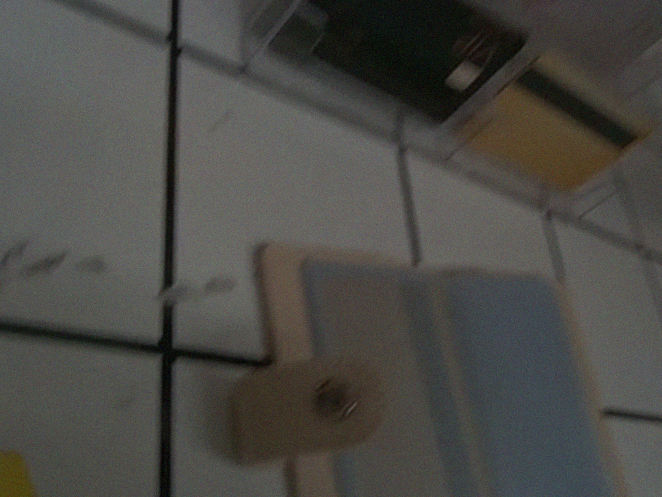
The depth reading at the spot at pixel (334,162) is 25.1 centimeters.
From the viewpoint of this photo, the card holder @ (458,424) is 22.6 centimeters away.
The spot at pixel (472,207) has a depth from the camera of 29.9 centimeters.
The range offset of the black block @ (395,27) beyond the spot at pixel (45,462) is 9.6 centimeters.
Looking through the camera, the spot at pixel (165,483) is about 16.5 centimeters away.
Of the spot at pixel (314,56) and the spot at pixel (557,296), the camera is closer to the spot at pixel (314,56).
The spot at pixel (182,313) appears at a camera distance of 18.6 centimeters.
